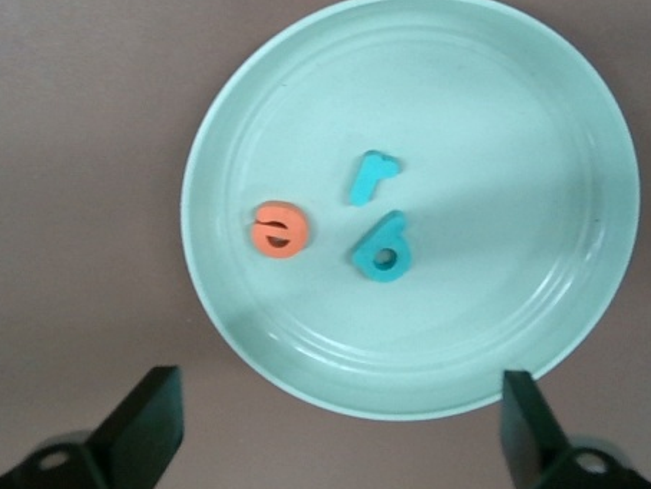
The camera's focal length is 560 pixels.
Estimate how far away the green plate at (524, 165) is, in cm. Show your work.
Physical span ≈ 19.5 cm
Edge pixels: (204, 307), (614, 102)
Apparent span = √((614 − 204)² + (307 − 102)²) = 458 px
Depth = focal length × physical span ÷ apparent span = 560 × 19.5 ÷ 458 = 23.8 cm
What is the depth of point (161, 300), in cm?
26.9
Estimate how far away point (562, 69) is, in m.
0.23
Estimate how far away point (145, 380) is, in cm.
13.8
